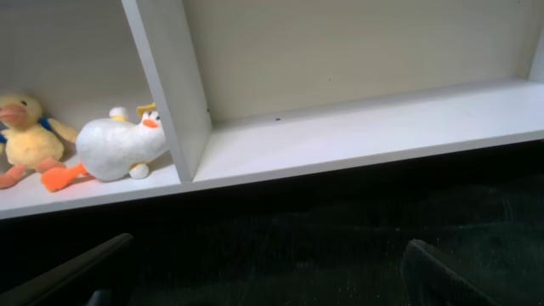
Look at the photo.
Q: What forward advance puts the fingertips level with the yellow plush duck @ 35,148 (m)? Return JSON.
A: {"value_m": 0.272}
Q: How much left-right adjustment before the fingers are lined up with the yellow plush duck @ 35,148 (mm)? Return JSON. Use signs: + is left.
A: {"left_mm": 341}
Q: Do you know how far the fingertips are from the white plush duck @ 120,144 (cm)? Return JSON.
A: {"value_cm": 30.0}
